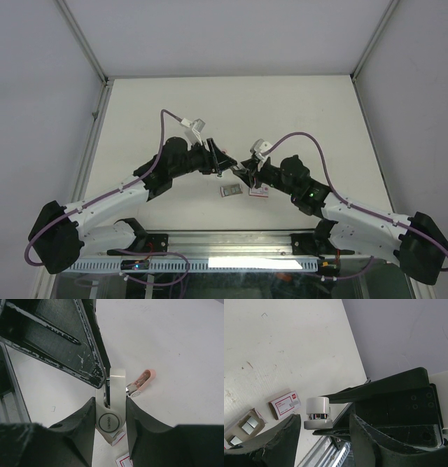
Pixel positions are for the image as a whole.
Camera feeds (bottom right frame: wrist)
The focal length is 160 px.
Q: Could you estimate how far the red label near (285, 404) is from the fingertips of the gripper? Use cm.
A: 19.3cm
